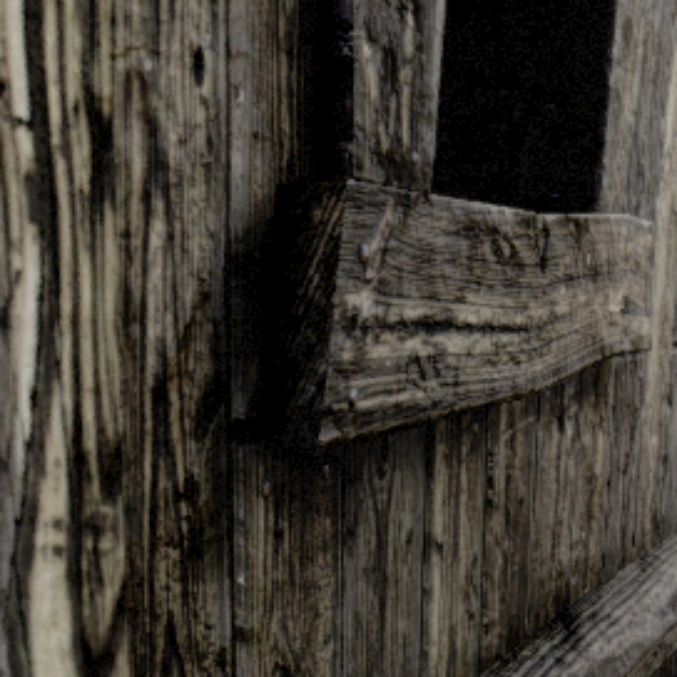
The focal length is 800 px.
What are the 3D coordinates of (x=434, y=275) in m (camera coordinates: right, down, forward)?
(0.12, -0.08, 1.13)

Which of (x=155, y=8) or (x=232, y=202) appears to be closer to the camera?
(x=155, y=8)

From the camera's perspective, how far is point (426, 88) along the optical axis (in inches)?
46.8

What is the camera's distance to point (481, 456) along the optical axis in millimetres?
1490

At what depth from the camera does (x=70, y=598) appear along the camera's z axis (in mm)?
653

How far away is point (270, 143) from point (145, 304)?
0.27 metres

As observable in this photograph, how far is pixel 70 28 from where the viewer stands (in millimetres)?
688

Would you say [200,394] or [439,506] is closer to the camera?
[200,394]

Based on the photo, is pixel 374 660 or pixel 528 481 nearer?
pixel 374 660

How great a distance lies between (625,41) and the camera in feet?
6.01

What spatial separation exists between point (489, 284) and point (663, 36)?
1.25 metres

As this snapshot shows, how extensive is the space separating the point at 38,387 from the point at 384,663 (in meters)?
0.83

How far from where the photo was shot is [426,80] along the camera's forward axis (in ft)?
3.89

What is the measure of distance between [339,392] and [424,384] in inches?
8.1

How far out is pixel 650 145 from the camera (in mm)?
2200

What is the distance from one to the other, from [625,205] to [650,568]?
1.00 m

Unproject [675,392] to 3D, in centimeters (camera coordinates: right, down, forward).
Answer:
(100, 18, 254)

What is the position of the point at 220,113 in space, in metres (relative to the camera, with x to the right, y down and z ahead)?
(-0.13, -0.24, 0.90)

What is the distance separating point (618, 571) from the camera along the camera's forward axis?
2.20m

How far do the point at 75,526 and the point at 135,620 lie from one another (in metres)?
0.19

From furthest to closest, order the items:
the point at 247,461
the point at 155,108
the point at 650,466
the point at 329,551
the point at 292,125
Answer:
the point at 650,466, the point at 329,551, the point at 292,125, the point at 247,461, the point at 155,108

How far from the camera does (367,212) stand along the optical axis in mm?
978

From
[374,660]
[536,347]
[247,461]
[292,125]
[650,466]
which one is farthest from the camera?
[650,466]
